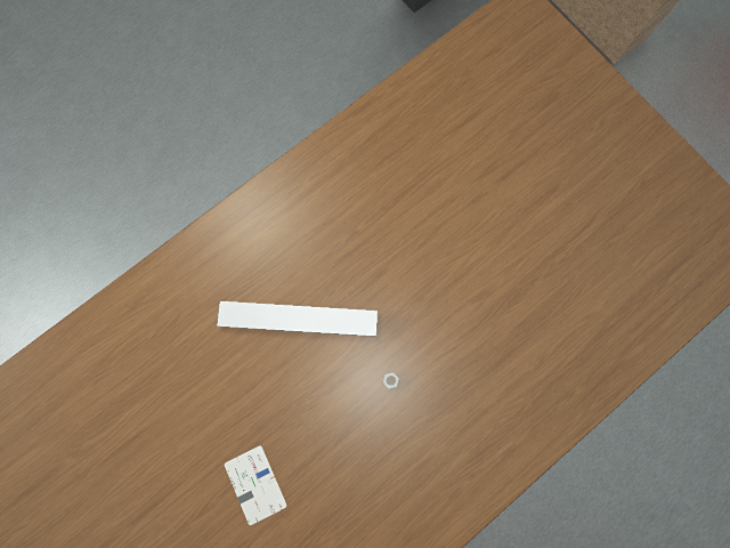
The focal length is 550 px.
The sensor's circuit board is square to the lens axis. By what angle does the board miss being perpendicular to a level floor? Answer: 79°
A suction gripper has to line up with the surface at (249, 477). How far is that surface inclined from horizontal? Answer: 0°
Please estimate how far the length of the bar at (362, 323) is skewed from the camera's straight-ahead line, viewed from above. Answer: 90°
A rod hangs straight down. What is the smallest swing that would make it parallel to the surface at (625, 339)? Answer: 90°
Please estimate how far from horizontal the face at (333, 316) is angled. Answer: 0°
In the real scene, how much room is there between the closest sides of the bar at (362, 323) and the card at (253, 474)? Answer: 15 cm
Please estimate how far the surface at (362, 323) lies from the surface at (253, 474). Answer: 24 cm
